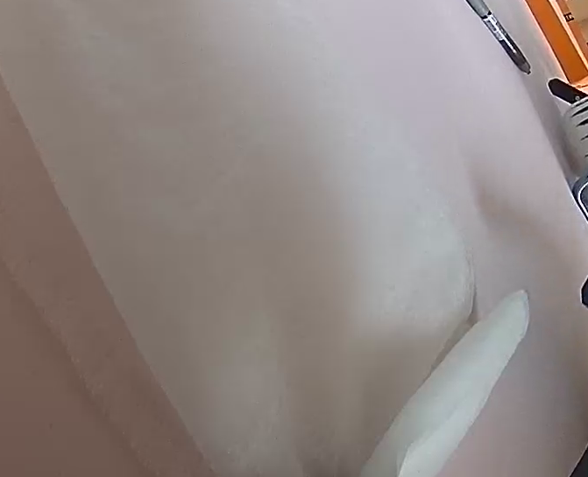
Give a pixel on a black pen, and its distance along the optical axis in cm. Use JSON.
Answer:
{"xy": [487, 19], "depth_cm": 53.0}

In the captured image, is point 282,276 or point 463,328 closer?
point 282,276

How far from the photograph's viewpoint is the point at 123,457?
11.5 centimetres

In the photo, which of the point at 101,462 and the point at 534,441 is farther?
the point at 534,441

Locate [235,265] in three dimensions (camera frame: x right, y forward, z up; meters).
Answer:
(-0.015, 0.163, -0.007)

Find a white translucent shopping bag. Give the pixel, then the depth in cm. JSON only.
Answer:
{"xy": [171, 160], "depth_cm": 16.1}

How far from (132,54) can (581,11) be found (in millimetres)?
1276

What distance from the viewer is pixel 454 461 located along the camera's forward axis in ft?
0.683

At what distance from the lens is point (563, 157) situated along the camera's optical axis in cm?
56.7

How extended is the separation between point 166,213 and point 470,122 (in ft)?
0.853

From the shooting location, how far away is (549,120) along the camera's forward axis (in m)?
0.579

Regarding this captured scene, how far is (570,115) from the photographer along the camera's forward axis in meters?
0.575

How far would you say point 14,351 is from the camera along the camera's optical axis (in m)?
0.108

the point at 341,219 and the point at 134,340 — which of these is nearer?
the point at 134,340

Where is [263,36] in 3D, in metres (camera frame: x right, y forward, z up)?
(-0.011, 0.223, 0.071)

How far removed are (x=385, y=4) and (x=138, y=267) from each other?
25.6 cm

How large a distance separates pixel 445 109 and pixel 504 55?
0.240 m

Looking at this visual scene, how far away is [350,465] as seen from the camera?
0.166 m

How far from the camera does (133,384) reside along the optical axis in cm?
12.5
